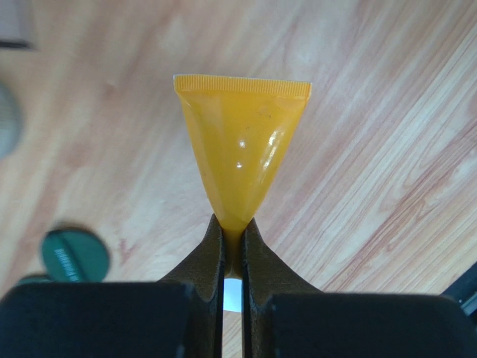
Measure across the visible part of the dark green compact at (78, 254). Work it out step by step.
Physical size ~ 5.1 cm
Opposite edges: (41, 254), (109, 254)
Apparent size = 109 - 41 = 68 px
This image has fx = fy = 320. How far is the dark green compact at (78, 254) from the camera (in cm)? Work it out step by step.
Depth = focal length * physical size / apparent size = 320 * 5.1 / 68 = 24.0 cm
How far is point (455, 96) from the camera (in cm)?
18.1
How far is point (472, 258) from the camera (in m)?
0.214
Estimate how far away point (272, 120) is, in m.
0.105
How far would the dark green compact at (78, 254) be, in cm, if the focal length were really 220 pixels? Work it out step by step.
Depth = focal length * physical size / apparent size = 220 * 5.1 / 68 = 16.5 cm
